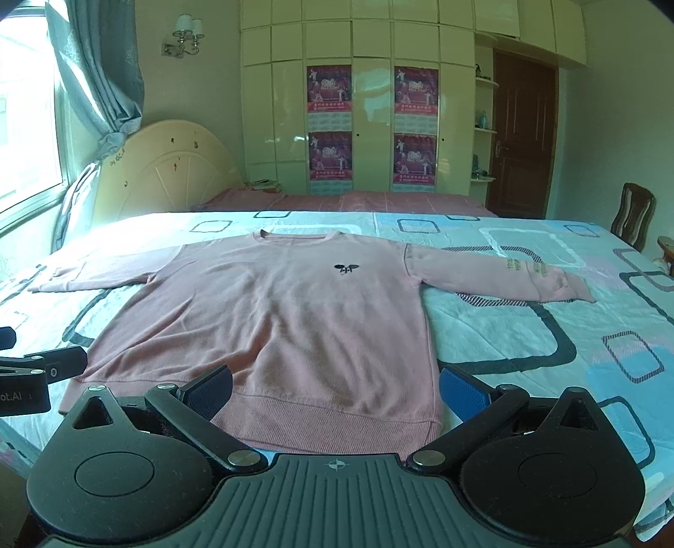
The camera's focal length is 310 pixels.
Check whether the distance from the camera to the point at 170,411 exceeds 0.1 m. No.
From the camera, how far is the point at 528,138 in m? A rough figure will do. Approx. 2.65 m.
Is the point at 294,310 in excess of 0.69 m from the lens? No.
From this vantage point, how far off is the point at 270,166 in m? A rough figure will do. Approx. 2.66 m.
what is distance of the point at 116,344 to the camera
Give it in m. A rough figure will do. Approx. 0.36 m.
